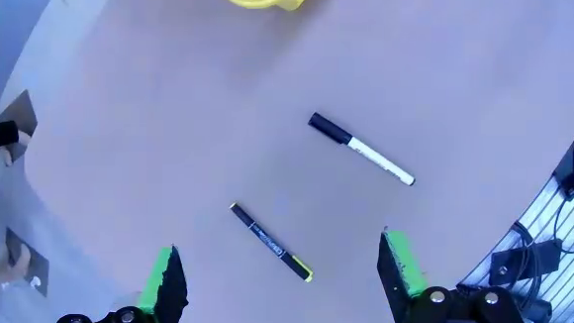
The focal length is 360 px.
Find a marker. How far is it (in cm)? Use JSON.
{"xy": [360, 150], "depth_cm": 38.6}
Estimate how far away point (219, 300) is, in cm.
45.1
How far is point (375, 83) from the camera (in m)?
0.379
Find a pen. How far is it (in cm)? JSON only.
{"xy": [270, 243], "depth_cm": 41.8}
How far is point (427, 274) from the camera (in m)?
0.384
